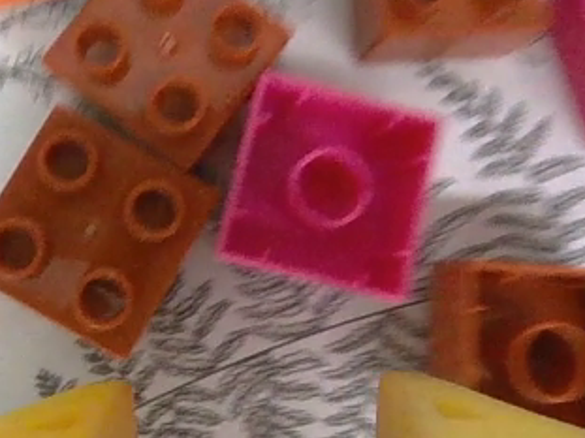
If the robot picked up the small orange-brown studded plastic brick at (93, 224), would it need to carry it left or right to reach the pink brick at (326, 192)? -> Right
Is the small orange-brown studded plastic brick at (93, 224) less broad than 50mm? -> Yes
